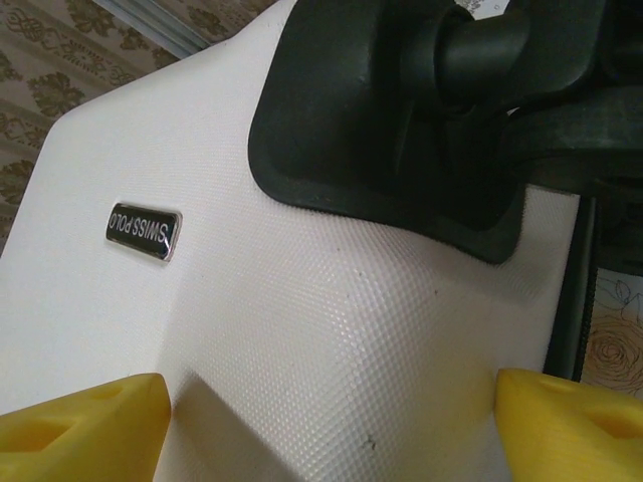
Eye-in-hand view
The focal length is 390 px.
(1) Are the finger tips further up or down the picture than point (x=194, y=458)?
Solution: up
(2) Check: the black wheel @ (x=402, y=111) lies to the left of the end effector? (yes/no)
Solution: no
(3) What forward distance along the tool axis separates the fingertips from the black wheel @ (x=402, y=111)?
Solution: ~0.012 m
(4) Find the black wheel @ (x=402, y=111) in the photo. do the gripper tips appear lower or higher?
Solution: lower
